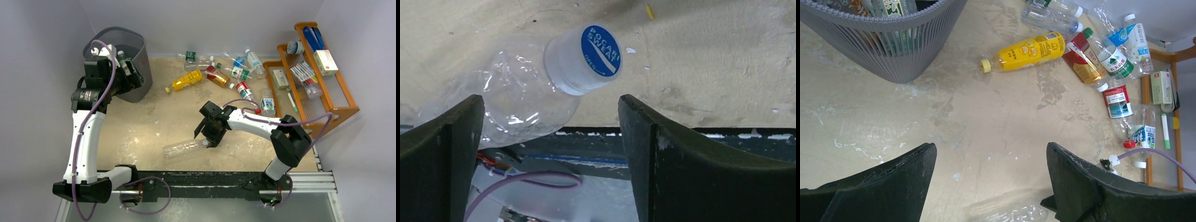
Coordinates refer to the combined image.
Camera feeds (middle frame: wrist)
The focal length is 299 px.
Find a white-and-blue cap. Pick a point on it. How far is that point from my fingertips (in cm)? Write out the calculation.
Where the fingertips would meet: at (551, 101), depth ~ 15.0 cm
White-and-blue cap: at (588, 56), depth ~ 12.6 cm
Forward = object depth - fingertip depth = 12.6 - 15.0 = -2.4 cm
Right of the fingertips ~ 1.6 cm
Down from the fingertips ~ -2.1 cm
Distance = sqrt(forward**2 + right**2 + down**2) = sqrt((-2.4)**2 + 1.6**2 + (-2.1)**2) = 3.6 cm
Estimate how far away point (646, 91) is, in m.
0.204
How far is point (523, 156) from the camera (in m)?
0.400
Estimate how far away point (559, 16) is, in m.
0.169
